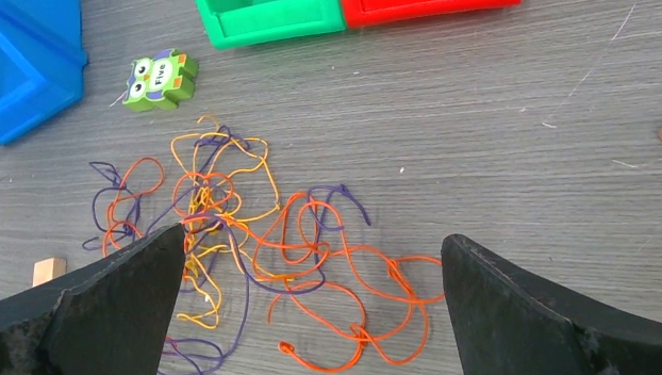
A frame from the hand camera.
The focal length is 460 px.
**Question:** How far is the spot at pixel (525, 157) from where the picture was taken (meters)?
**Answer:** 0.289 m.

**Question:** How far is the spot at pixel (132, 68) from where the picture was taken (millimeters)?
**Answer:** 467 mm.

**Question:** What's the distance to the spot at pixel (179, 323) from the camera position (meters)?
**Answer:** 0.349 m.

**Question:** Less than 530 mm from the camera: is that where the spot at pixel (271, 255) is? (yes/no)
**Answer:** Yes.

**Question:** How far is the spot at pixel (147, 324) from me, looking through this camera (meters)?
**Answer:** 0.118 m.

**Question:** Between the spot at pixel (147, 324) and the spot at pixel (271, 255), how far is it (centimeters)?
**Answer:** 21.9 cm.

